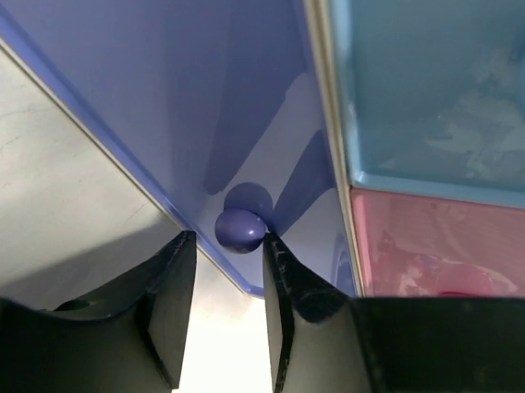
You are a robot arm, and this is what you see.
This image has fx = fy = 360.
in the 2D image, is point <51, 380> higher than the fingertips no
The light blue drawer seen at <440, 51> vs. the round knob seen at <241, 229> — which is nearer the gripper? the round knob
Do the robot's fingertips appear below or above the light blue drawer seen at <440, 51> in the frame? below
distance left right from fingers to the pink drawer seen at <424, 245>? right 0.064m
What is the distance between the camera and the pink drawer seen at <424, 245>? 0.114m
